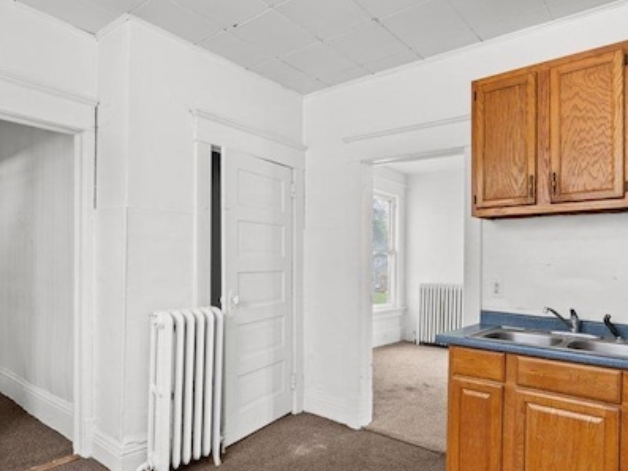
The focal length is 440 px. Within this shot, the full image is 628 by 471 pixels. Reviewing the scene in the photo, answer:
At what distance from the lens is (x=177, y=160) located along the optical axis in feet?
10.1

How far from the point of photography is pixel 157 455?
106 inches

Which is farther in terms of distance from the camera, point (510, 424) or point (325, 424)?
point (325, 424)

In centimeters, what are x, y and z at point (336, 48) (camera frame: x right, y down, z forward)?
(17, -131, 313)

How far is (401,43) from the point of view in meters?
3.00

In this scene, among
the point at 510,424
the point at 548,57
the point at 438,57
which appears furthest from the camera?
the point at 438,57

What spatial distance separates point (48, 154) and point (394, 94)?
2750 mm

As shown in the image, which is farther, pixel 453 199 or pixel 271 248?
pixel 453 199

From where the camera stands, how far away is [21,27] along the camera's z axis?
9.15 feet

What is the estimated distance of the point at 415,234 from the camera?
22.4 ft

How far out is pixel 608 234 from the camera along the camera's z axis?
2.36m

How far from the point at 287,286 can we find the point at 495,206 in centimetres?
190

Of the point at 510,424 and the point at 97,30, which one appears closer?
the point at 510,424

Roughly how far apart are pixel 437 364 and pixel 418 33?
3948 millimetres

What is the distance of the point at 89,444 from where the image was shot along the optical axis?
9.87 feet

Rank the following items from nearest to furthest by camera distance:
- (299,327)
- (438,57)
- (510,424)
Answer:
1. (510,424)
2. (438,57)
3. (299,327)

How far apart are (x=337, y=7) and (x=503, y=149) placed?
128cm

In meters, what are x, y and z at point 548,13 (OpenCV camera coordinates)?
(1.39, -1.31, 2.52)

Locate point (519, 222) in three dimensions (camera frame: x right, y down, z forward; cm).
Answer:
(131, -8, 268)

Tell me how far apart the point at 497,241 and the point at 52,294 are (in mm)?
3327

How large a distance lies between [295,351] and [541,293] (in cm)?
209

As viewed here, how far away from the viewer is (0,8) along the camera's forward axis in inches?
107

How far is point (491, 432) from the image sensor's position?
2089mm
